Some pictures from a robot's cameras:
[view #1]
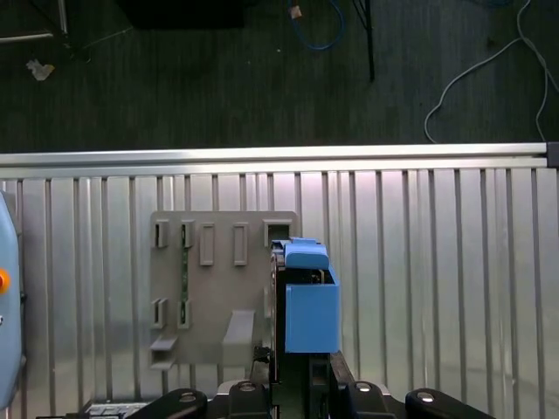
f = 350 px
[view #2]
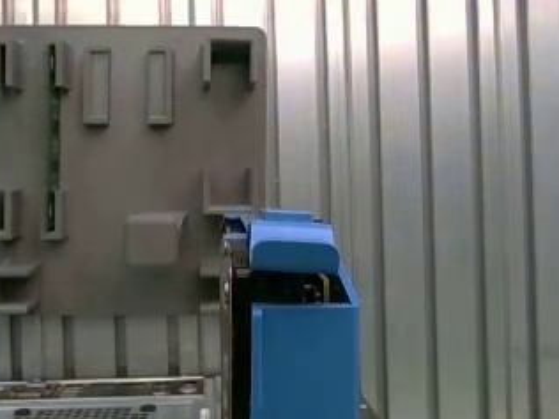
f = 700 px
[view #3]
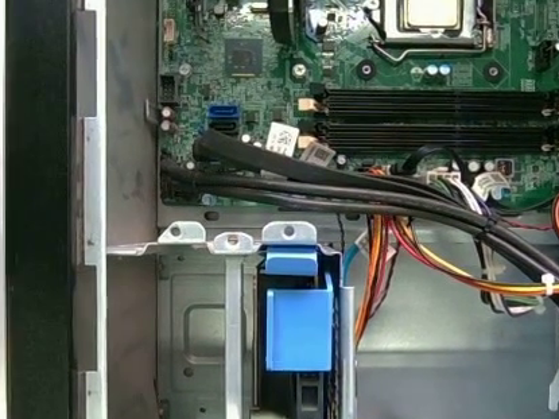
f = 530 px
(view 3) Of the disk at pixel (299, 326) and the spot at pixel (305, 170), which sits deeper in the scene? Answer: spot at pixel (305, 170)
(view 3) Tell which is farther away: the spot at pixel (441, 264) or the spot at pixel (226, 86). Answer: spot at pixel (226, 86)
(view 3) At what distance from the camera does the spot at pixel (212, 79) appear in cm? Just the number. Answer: 31.5
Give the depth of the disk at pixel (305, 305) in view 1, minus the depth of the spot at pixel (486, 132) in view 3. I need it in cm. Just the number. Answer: -18.2
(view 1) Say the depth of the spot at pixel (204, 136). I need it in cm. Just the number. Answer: 132.7
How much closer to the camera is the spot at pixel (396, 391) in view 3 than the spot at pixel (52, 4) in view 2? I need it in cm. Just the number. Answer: 19.3
